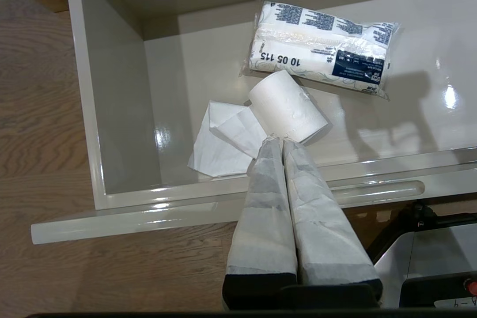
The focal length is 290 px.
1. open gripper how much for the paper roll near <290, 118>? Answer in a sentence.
For the paper roll near <290, 118>, the width is 101 mm.
